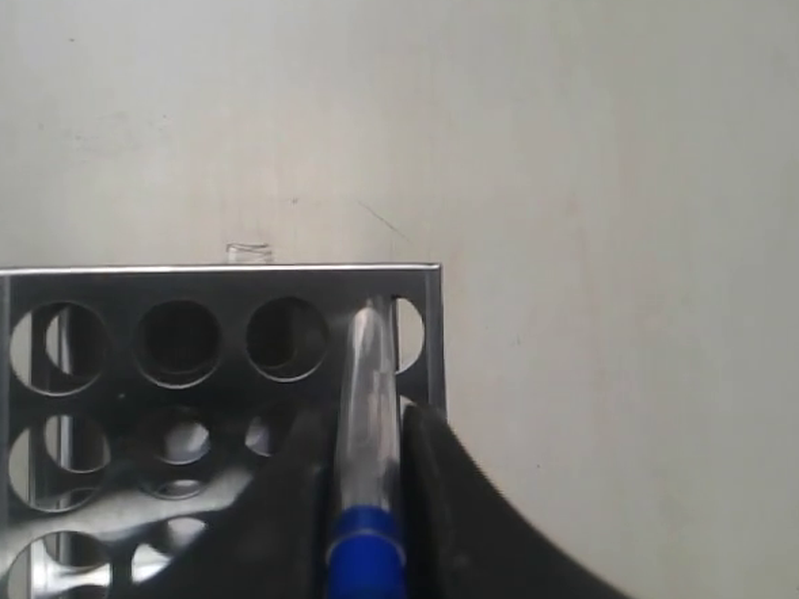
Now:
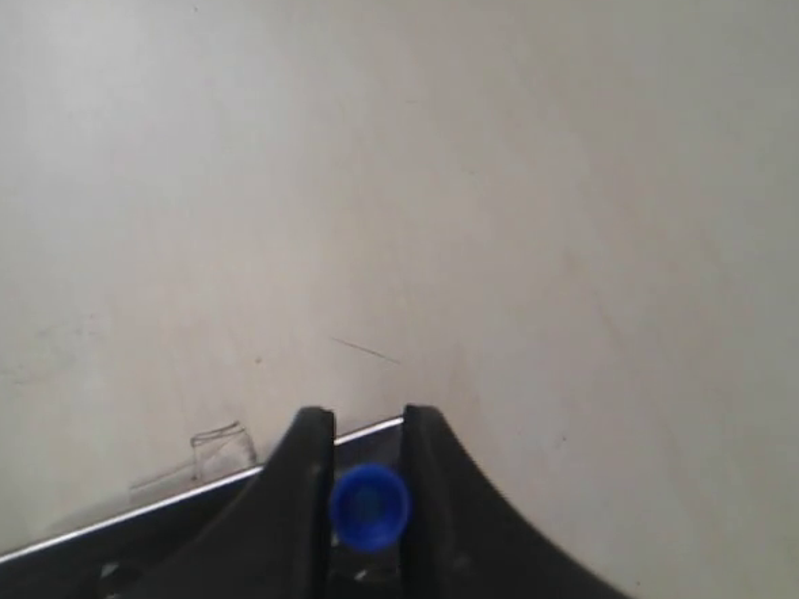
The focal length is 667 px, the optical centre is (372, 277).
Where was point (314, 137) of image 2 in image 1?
[395, 22]
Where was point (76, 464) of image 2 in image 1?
[124, 234]
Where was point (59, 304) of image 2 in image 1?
[139, 94]
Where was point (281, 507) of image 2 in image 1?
on the gripper
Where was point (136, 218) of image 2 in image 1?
[223, 41]
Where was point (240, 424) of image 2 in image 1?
[269, 247]
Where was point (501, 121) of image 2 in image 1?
[556, 63]
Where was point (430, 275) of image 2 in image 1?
[456, 177]
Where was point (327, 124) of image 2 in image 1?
[410, 13]
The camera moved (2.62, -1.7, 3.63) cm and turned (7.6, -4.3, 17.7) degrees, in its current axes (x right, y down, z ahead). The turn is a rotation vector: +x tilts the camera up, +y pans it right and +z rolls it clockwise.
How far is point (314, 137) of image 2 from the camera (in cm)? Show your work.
In image 1: (395, 22)
Lens distortion: small
Corrected for the turn = (395, 22) rotated by (-7.6, 4.3, -17.7) degrees = (380, 115)
Disparity in x = 380 − 314 = 66 px
Pixels from centre = 380 − 372 = 8 px
Depth = (focal length × move right − pixels from centre × move ahead) ÷ disparity = (667 × 2.62 − 8 × 3.63) ÷ 66 = (1747.54 − 29.04) ÷ 66 = 1718.5 ÷ 66 = 26.0 cm
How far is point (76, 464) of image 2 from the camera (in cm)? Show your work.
In image 1: (124, 234)
Lens distortion: small
Corrected for the turn = (124, 234) rotated by (-7.6, 4.3, -17.7) degrees = (189, 390)
Disparity in x = 189 − 76 = 113 px
Pixels from centre = 189 − 372 = -183 px
Depth = (focal length × move right − pixels from centre × move ahead) ÷ disparity = (667 × 2.62 − (-183) × 3.63) ÷ 113 = (1747.54 − (-664.29)) ÷ 113 = 2411.83 ÷ 113 = 21.3 cm
